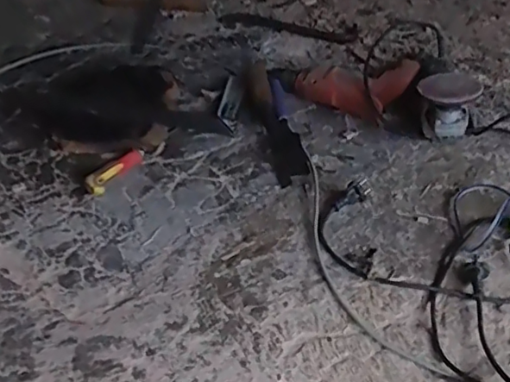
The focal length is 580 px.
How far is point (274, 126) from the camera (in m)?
0.982
